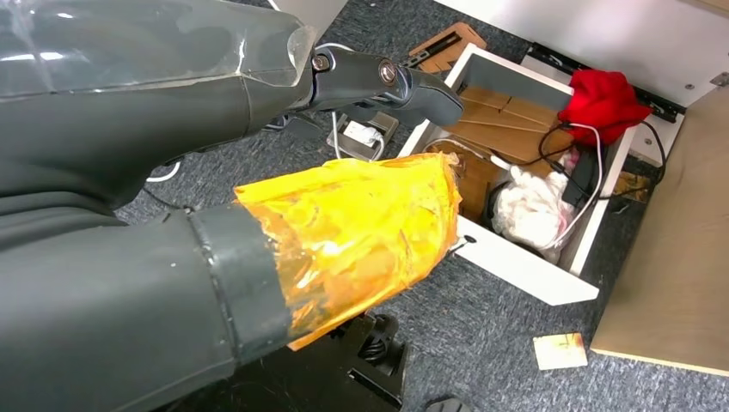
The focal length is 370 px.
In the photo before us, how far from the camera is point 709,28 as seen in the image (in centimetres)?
62.3

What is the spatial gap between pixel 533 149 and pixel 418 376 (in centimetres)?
46.1

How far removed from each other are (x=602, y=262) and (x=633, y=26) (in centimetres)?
44.4

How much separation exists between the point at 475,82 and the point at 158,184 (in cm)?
69.4

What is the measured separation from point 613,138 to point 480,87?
26.8 cm

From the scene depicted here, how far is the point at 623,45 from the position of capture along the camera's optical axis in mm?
727

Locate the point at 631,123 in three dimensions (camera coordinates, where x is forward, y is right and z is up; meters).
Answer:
(0.641, 0.465, 0.148)

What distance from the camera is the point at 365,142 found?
775 mm

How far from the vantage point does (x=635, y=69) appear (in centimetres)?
75.3

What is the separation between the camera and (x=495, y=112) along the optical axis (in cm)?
74.2

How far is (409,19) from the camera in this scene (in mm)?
881

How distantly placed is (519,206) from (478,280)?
0.16 m

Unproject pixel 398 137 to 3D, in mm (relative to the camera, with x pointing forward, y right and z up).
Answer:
(786, 72, 149)

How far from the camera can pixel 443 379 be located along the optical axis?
64.1 cm

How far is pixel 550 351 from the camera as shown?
647 mm

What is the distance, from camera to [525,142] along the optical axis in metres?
0.70

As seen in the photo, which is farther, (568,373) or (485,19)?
(485,19)

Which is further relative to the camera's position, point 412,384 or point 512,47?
point 512,47

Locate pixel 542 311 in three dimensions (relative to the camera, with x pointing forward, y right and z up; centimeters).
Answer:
(67.0, 32.3, -18.7)

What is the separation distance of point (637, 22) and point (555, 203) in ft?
1.26
